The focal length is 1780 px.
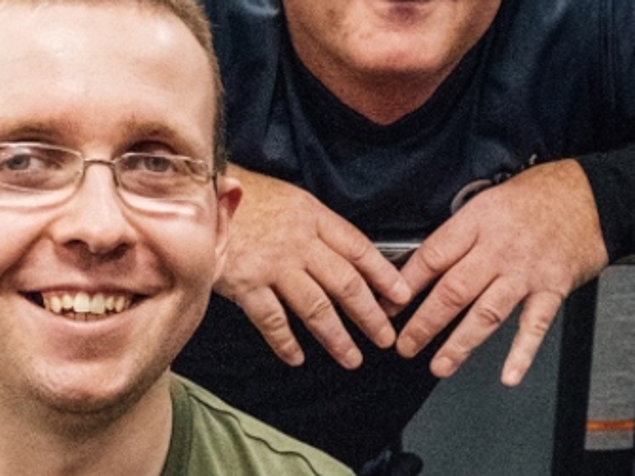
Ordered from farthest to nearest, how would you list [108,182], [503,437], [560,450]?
[503,437] > [560,450] > [108,182]

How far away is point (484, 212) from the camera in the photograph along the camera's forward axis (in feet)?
5.09

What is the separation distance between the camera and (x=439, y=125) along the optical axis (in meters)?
1.67

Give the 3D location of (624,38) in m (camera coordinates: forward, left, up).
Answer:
(1.68, -0.29, 0.19)

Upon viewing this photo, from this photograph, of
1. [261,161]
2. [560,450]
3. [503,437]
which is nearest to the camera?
[261,161]

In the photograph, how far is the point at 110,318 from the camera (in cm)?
111

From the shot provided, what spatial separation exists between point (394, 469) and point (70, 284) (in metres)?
0.84

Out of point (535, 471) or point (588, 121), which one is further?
point (535, 471)

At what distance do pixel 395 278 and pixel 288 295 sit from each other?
95 millimetres

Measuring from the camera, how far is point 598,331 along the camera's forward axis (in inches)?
83.5

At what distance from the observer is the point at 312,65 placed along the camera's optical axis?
1.63m

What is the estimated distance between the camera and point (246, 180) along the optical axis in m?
1.52

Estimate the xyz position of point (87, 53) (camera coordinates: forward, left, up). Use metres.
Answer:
(1.12, 0.14, 0.12)

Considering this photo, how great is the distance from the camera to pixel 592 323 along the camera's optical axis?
213 cm

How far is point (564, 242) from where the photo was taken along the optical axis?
5.17 ft

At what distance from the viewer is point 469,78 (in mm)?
1670

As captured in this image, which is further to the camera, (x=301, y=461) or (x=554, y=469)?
(x=554, y=469)

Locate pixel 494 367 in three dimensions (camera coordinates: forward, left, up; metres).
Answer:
(2.72, -0.27, -0.20)

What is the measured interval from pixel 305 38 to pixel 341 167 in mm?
124

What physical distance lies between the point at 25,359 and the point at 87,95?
0.56 ft

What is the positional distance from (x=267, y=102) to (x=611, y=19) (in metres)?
0.34

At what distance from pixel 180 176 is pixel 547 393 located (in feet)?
5.57

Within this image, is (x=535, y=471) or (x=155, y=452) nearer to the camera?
(x=155, y=452)
